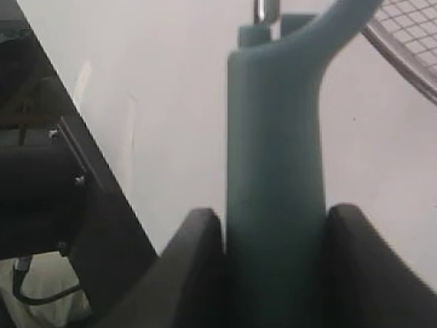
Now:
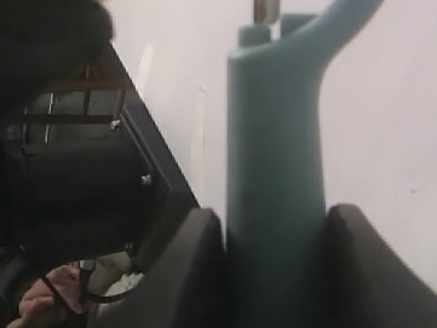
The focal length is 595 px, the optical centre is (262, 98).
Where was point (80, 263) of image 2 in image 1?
[15, 262]
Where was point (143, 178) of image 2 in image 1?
[77, 179]
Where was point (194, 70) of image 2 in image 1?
[126, 82]
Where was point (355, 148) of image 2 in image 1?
hidden
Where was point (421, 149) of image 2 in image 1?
hidden
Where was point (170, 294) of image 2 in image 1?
on the gripper
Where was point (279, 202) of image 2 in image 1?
moved
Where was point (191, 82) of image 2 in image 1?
[124, 93]
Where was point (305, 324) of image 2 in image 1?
on the gripper
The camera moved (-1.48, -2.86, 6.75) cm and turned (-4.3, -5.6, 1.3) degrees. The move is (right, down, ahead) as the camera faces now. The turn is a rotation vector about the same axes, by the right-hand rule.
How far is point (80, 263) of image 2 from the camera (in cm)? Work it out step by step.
Match in image 1: (15, 262)
Lens distortion: small
Without the rotation = (15, 262) rotated by (4.3, 5.6, -1.3) degrees = (87, 215)
Disparity in y = 215 - 263 = -48 px
Pixels from centre = 215 - 98 = 117 px
Depth = (focal length × move down - pixels from centre × move ahead) / disparity = (595 × (-2.86) - 117 × 6.75) / (-48) = (-1701.7 - 789.75) / (-48) = -2491.45 / (-48) = 51.9 cm
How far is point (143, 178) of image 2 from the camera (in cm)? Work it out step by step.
Match in image 1: (77, 179)
Lens distortion: small
Without the rotation = (77, 179) rotated by (4.3, 5.6, -1.3) degrees = (142, 136)
Disparity in y = 136 - 178 = -42 px
Pixels from centre = 136 - 98 = 38 px
Depth = (focal length × move down - pixels from centre × move ahead) / disparity = (595 × (-2.86) - 38 × 6.75) / (-42) = (-1701.7 - 256.5) / (-42) = -1958.2 / (-42) = 46.6 cm
